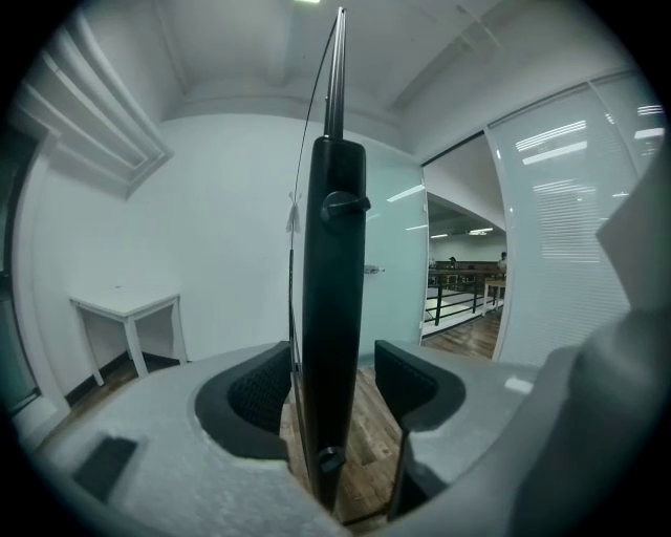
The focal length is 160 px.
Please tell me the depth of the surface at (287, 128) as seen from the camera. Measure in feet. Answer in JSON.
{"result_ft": 4.1}

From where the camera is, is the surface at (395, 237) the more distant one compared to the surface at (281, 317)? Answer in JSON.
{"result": true}

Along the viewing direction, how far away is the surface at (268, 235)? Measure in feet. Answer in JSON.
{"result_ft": 4.1}

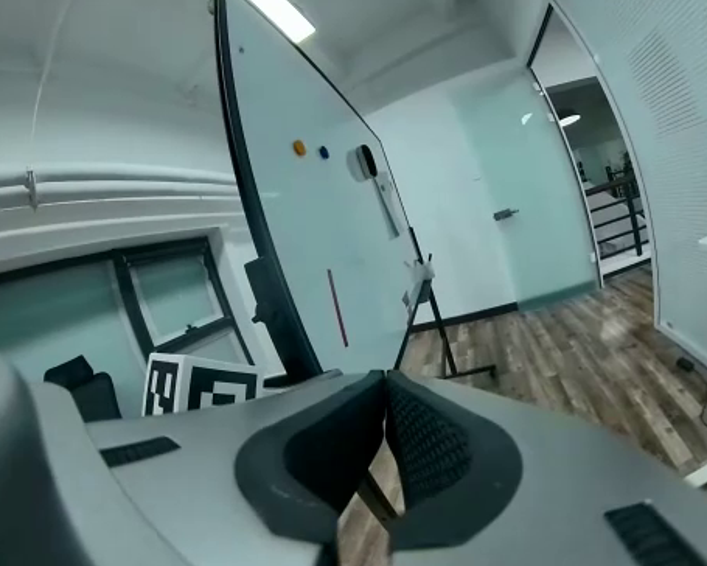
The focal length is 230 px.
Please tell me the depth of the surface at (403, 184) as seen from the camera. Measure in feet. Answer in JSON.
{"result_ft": 7.4}

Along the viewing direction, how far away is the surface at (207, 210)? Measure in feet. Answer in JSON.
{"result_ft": 6.8}

